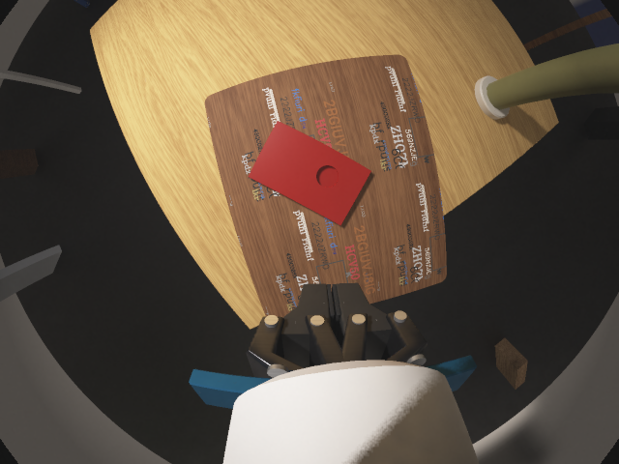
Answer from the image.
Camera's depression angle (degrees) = 77
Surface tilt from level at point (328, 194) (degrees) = 0
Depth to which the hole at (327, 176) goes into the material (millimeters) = 7
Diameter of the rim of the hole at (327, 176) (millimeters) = 34
